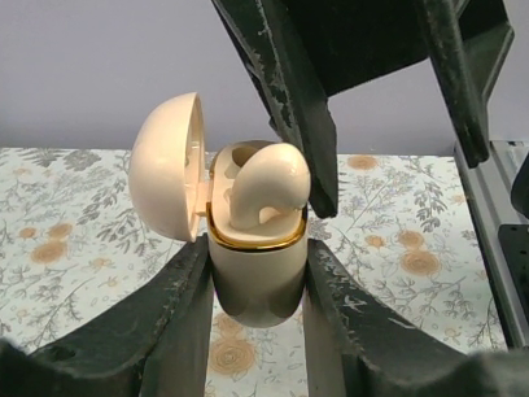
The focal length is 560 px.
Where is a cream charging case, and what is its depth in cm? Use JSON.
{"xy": [248, 195], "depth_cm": 11.5}
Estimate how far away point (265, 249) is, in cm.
11.6
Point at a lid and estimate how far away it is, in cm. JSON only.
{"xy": [167, 151], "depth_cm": 11.3}
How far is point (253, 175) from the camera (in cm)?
11.4
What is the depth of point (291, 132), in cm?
13.3
